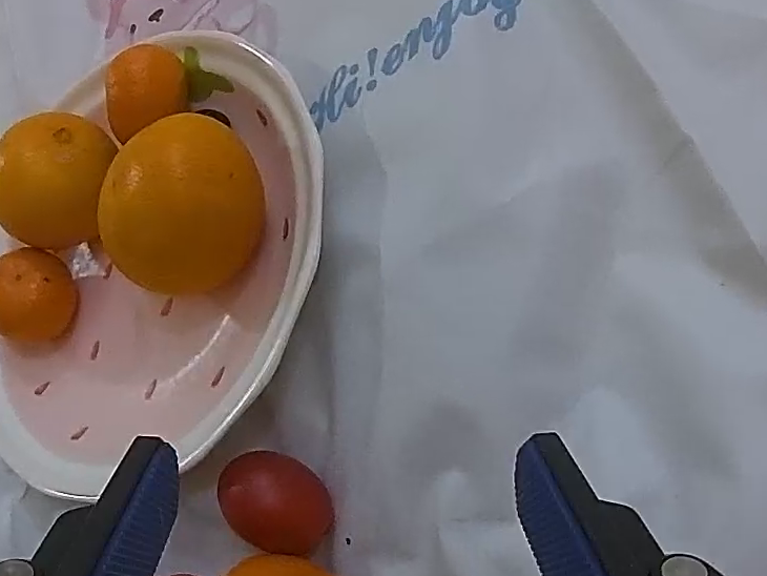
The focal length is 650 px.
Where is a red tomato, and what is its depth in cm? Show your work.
Position in the image: (275, 500)
Opposite edges: (223, 468), (325, 535)
Span in the image = √((325 − 223)² + (535 − 468)²) = 122 px
Physical span ≈ 3.9 cm
Distance = focal length × physical span / span in the image = 650 × 3.9 / 122 = 20.8 cm
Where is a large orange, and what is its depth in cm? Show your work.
Position in the image: (182, 211)
Opposite edges: (181, 114), (181, 293)
Span in the image = 293 − 114 = 179 px
Physical span ≈ 6.1 cm
Distance = focal length × physical span / span in the image = 650 × 6.1 / 179 = 22.2 cm
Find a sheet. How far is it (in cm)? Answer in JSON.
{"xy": [742, 40], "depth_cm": 16.0}
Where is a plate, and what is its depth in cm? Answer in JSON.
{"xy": [170, 368], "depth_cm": 24.2}
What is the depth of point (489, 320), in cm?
18.1
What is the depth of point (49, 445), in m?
0.239
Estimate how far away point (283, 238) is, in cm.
22.4
